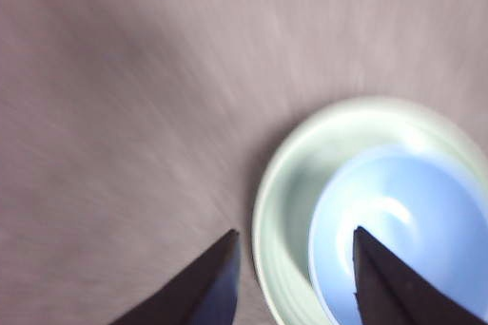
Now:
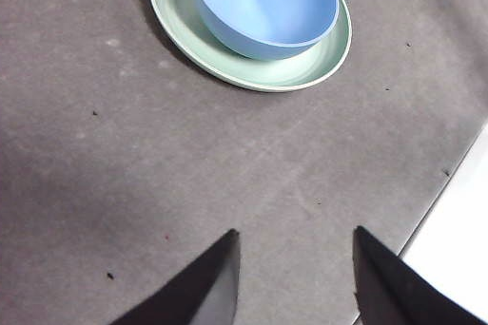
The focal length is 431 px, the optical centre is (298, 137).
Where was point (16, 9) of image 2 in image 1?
[94, 259]
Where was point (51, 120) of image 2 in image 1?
out of view
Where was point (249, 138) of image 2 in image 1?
out of view
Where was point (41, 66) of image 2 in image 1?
out of view
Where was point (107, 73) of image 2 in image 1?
out of view
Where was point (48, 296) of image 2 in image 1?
out of view
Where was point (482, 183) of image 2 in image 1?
out of view
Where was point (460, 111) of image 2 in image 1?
out of view
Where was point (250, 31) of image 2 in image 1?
hidden
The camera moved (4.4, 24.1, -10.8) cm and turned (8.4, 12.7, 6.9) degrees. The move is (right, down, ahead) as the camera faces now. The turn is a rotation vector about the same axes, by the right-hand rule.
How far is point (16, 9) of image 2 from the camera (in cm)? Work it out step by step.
In image 1: (94, 259)
Lens distortion: small
Corrected for the turn = (94, 259) rotated by (-8.4, -12.7, -6.9) degrees = (-33, 392)
Shift in y = 392 - 9 = 383 px
Pixels from centre = 392 - 137 = 255 px
Depth = (focal length · move down - pixels from centre · move ahead) / shift = (431 · 24.1 - 255 · (-10.8)) / 383 = (10387.1 - (-2754)) / 383 = 13141.1 / 383 = 34.3 cm
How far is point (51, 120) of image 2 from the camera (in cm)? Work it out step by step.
In image 1: out of view, so can't triangulate
Depth ≈ 31.5 cm
